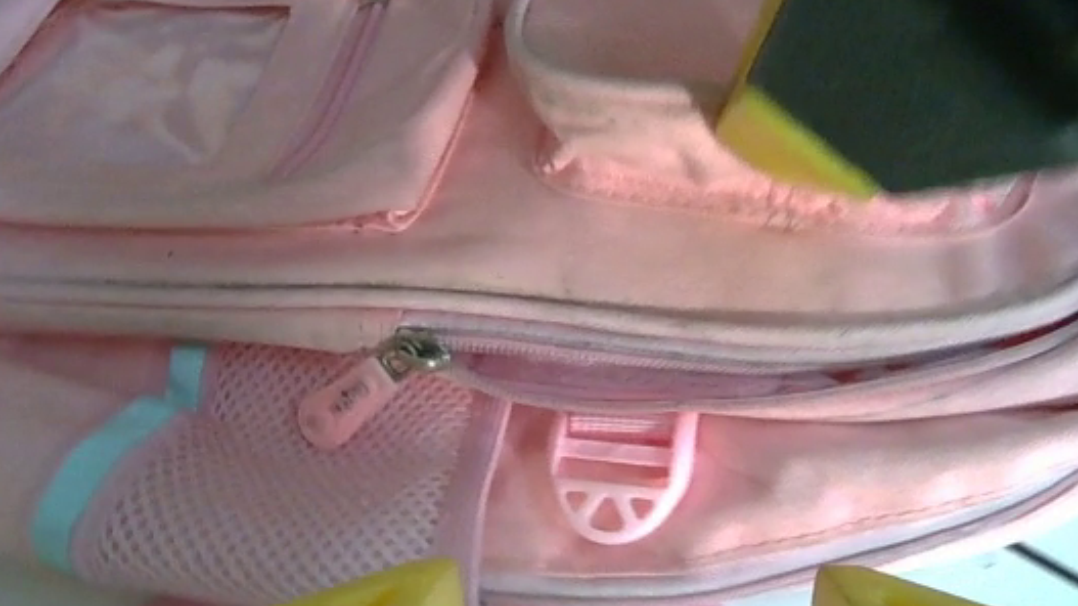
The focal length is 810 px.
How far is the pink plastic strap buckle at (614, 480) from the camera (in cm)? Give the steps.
Physical size ~ 3.0 cm
Opposite edges: (551, 480), (690, 480)
Size in pixels = 690 - 551 = 139 px
Distance = focal length * physical size / size in pixels = 810 * 3.0 / 139 = 17.5 cm
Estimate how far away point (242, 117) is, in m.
0.222
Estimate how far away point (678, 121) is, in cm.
17.4
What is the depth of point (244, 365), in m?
0.193
